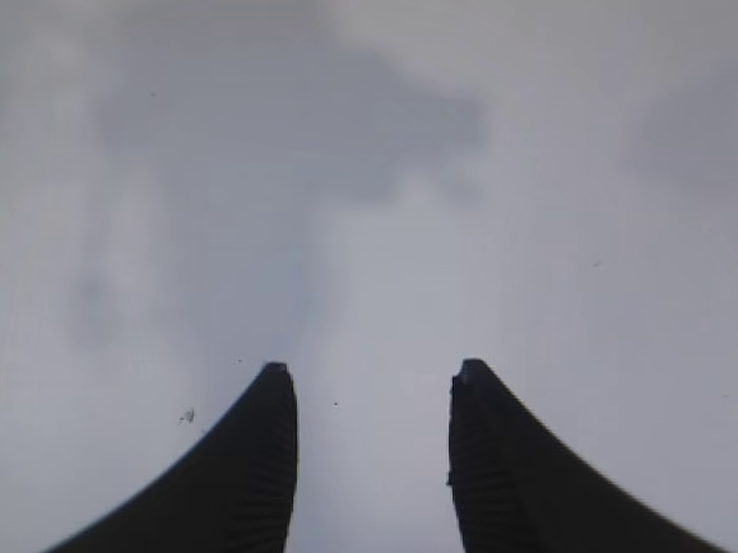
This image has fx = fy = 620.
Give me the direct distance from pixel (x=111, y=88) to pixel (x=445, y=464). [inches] Approx. 9 in.
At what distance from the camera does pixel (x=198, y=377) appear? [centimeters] Approx. 29 cm.
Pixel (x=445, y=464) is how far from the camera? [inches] Approx. 11 in.
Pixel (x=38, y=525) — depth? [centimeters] Approx. 30 cm.
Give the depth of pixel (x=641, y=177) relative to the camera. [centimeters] Approx. 27 cm.
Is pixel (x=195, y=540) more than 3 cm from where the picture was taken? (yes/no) Yes.
